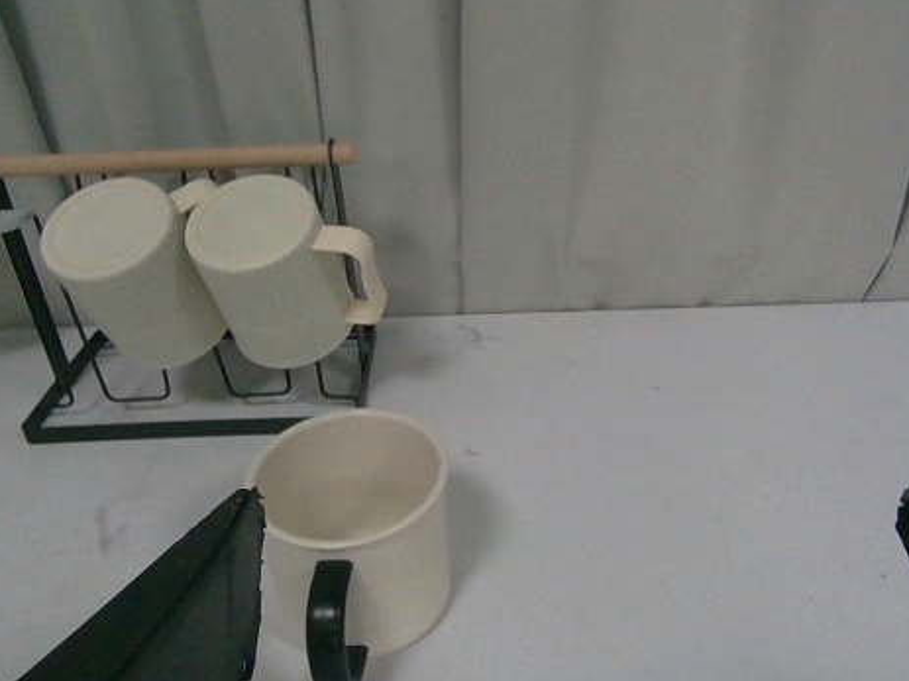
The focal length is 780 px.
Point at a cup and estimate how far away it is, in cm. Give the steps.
Location: (350, 483)
Opposite edges: (337, 412), (382, 655)
Size in the image = √((382 - 337)² + (655 - 412)²) = 247 px
True size ≈ 12.0 cm
Distance = focal length · true size / size in the image = 780 · 12.0 / 247 = 37.9 cm
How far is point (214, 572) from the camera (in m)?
0.084
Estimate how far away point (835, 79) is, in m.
0.531
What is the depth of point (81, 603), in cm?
40.7
